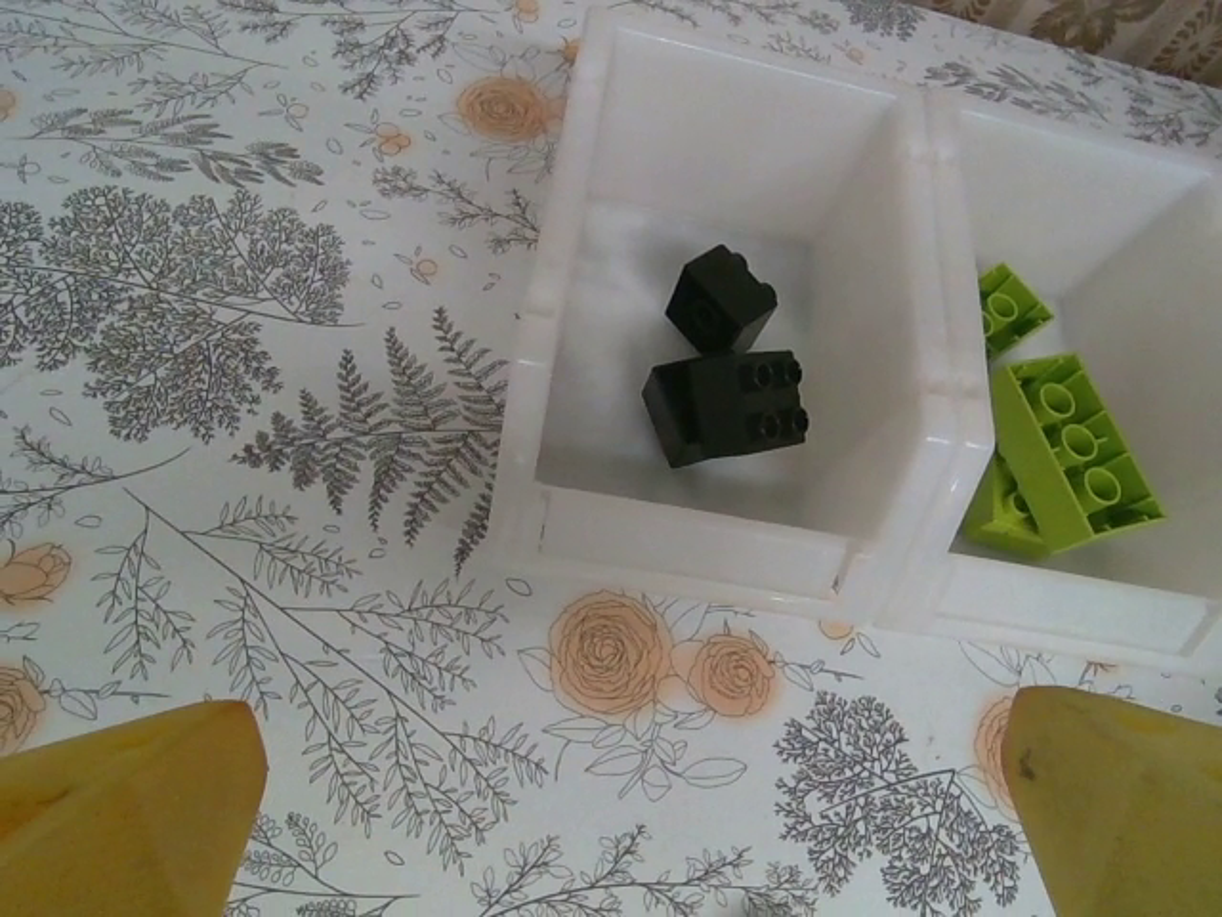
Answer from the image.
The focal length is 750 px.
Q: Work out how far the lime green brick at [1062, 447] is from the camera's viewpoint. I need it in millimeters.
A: 244 millimeters
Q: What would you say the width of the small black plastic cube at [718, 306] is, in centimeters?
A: 3.6 centimeters
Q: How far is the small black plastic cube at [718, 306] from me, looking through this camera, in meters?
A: 0.263 meters
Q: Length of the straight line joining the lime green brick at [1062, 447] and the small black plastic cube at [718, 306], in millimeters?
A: 124 millimeters
